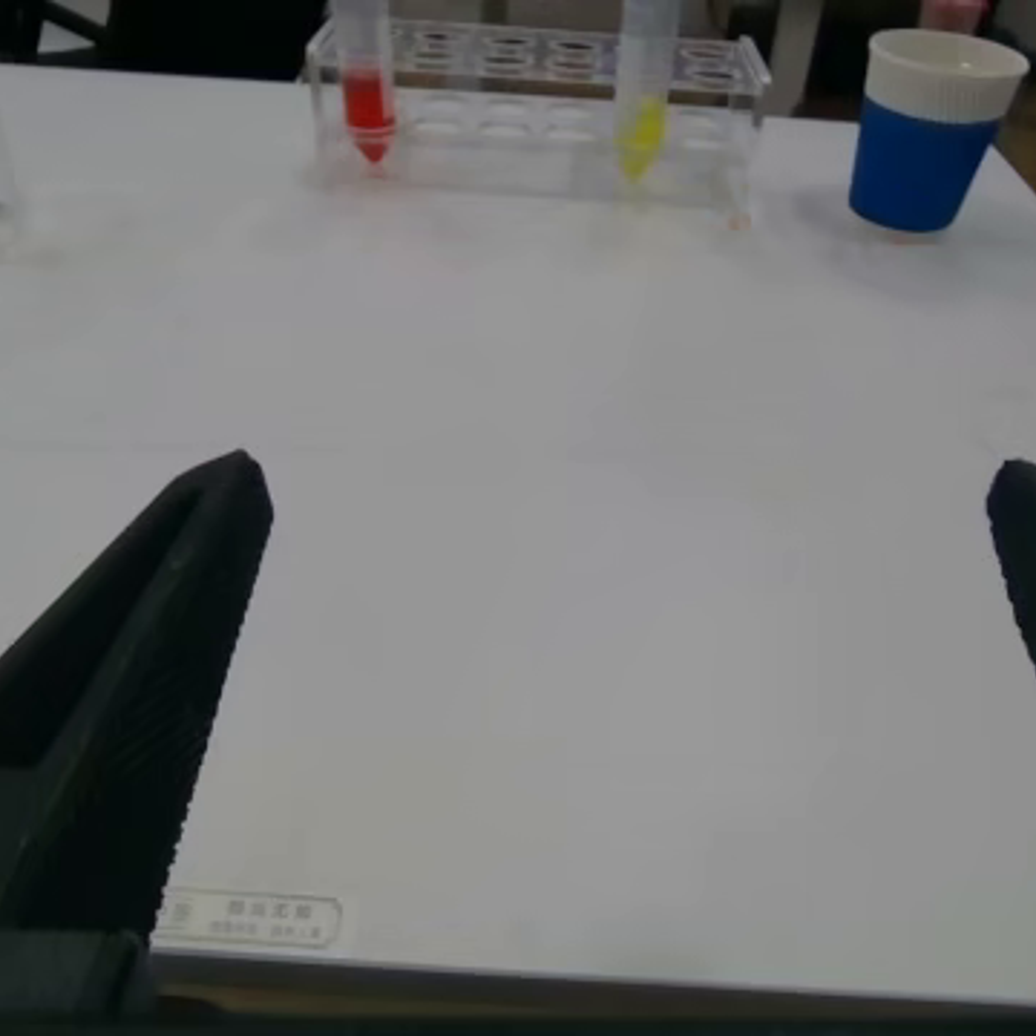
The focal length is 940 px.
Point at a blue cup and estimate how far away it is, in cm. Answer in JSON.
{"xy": [942, 73], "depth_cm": 44.1}
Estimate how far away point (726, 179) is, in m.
0.526
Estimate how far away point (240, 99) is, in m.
0.612
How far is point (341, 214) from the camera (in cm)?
49.7
